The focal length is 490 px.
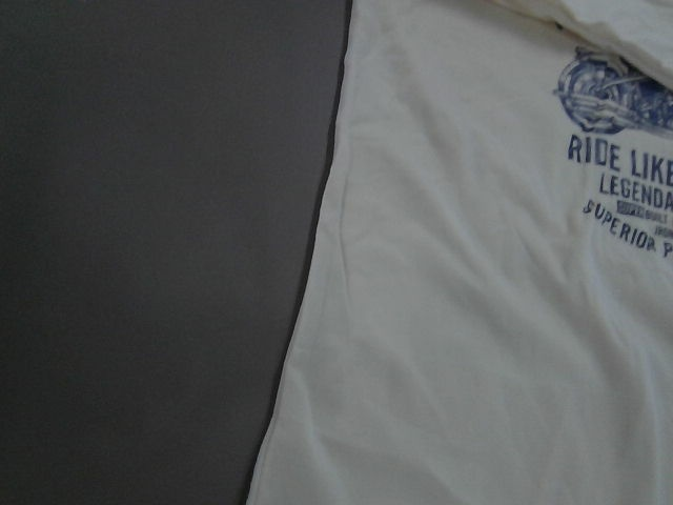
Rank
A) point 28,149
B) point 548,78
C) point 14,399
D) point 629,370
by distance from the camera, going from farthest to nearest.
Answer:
point 548,78 → point 629,370 → point 28,149 → point 14,399

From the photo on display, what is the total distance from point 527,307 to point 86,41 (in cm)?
25.4

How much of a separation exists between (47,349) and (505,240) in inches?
8.68

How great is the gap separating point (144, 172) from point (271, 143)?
0.061 m

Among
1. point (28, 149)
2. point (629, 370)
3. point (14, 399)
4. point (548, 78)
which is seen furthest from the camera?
point (548, 78)

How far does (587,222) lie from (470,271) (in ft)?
0.251

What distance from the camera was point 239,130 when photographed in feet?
0.790

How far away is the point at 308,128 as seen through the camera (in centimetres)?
24.8

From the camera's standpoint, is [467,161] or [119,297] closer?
[119,297]

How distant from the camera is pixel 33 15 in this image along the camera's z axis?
0.763ft

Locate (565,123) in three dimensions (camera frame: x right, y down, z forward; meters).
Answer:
(0.130, -0.075, 0.279)

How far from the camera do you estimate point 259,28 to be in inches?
10.01

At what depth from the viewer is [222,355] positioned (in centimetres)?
21.9

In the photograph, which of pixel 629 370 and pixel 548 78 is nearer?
pixel 629 370

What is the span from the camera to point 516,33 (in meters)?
0.285

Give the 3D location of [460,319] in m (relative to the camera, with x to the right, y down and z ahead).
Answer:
(0.061, 0.032, 0.242)

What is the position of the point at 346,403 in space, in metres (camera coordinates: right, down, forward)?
(0.004, 0.068, 0.223)

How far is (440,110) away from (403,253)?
8.1 centimetres

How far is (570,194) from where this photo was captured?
0.269 meters

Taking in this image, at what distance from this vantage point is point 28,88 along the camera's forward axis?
0.225m

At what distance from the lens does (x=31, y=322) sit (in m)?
0.206

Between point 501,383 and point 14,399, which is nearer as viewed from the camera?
point 14,399

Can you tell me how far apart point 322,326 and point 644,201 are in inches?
7.90
